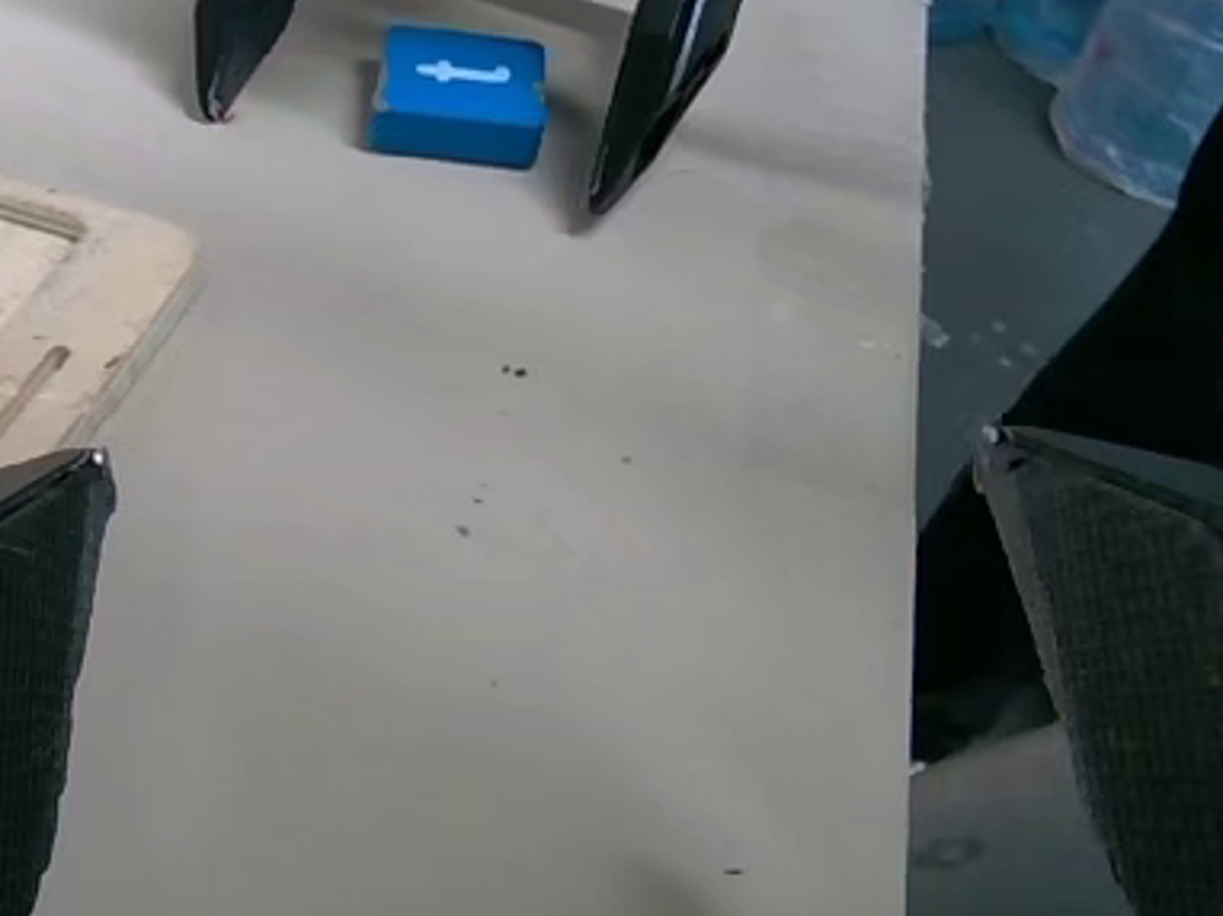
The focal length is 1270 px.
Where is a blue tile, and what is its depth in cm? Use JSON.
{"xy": [462, 94], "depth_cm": 22.6}
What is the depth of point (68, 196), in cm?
20.6
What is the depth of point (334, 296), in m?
0.20
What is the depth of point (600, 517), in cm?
17.3
